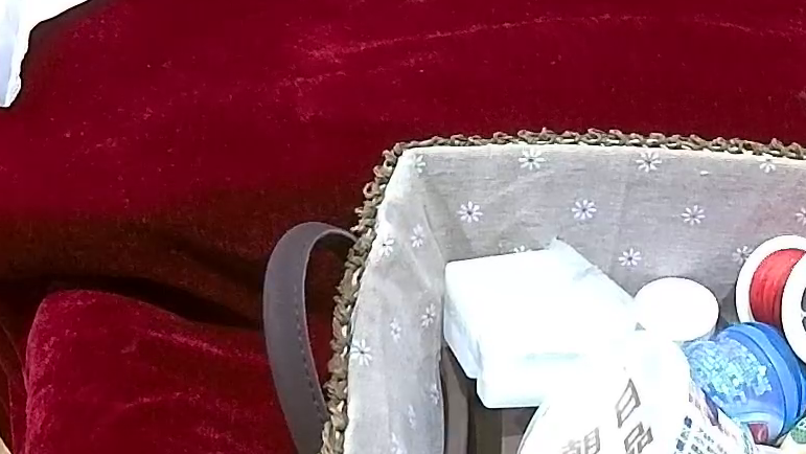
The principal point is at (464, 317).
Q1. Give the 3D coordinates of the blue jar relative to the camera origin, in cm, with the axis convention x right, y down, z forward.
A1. [10.2, 2.8, 28.6]

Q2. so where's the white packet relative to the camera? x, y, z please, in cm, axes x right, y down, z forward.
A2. [1.5, 0.4, 28.1]

